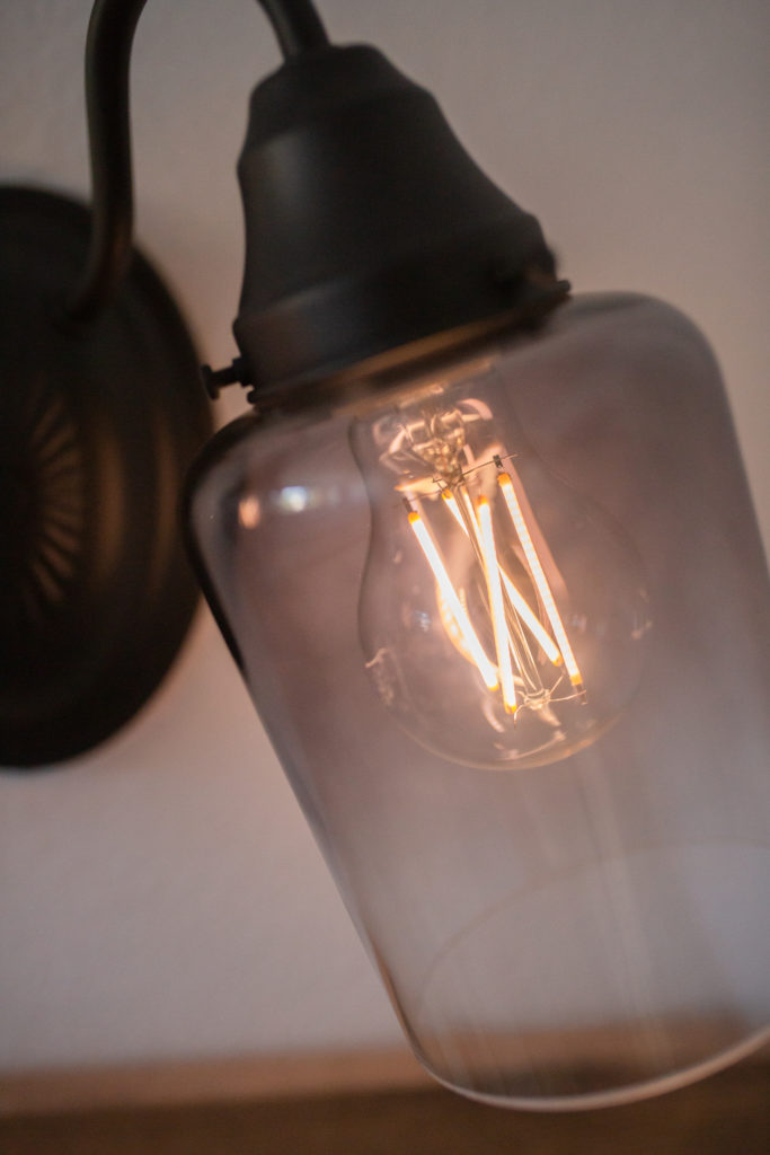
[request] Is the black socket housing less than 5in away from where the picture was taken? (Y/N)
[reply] N.
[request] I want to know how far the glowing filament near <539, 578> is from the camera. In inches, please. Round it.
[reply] 12in.
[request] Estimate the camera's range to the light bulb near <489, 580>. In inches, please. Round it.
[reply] 12in.
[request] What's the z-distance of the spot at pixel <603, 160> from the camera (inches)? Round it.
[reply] 16in.
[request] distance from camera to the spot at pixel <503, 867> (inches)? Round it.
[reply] 14in.
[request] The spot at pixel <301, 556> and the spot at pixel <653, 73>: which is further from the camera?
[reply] The spot at pixel <653, 73>.
